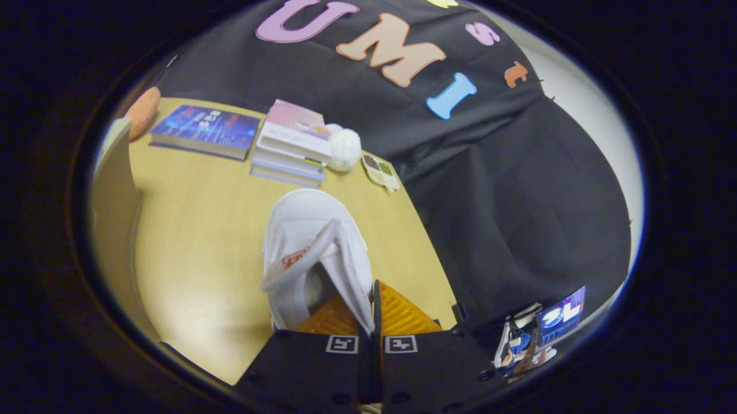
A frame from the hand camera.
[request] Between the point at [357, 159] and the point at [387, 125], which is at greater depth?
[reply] point at [387, 125]
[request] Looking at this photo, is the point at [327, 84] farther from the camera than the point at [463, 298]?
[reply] no
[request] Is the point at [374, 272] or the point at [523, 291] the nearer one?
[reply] point at [374, 272]
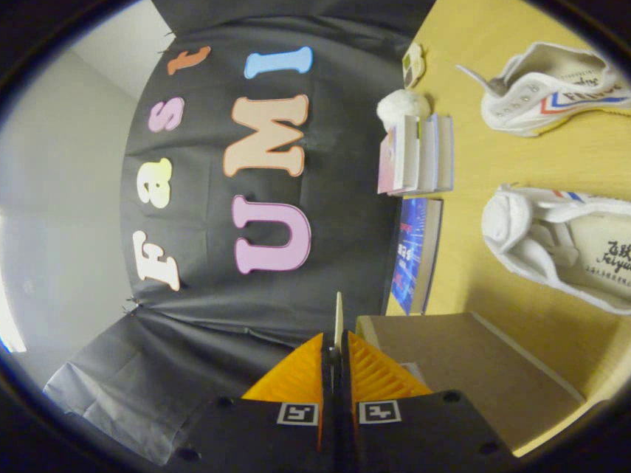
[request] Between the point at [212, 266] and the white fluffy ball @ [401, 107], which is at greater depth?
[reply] point at [212, 266]
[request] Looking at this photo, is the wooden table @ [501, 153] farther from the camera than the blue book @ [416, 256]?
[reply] no
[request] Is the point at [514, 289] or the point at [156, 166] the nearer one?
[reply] point at [514, 289]
